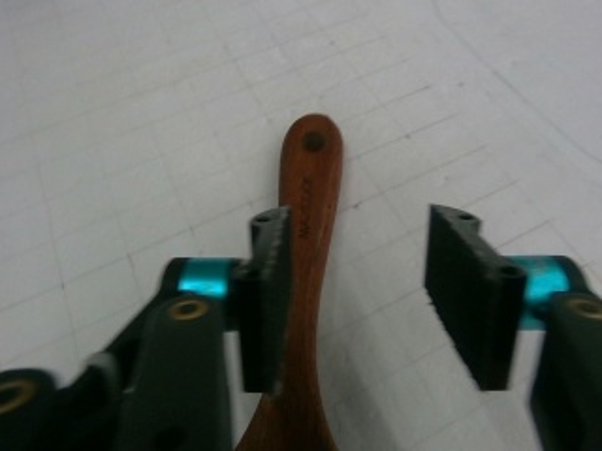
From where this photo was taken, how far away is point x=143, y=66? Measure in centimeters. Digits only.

19.9

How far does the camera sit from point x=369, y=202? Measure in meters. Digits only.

0.155

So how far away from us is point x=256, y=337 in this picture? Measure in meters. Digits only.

0.072

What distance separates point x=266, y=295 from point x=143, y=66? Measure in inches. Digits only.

6.7

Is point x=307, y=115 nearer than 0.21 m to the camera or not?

yes

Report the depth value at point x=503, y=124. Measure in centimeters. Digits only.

16.8

